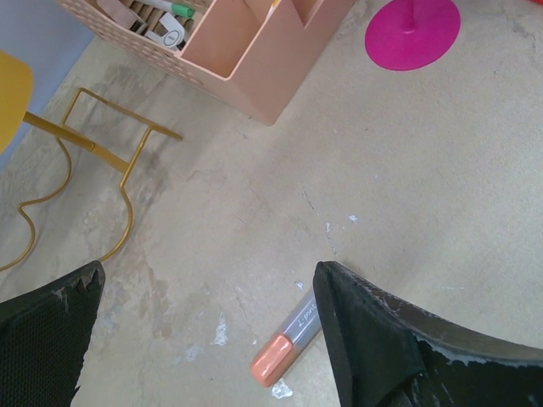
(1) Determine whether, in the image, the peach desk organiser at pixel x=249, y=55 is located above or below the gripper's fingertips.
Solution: above
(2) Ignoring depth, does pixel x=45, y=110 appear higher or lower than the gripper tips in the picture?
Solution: higher
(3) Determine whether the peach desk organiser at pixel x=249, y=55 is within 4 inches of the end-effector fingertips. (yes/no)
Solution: no
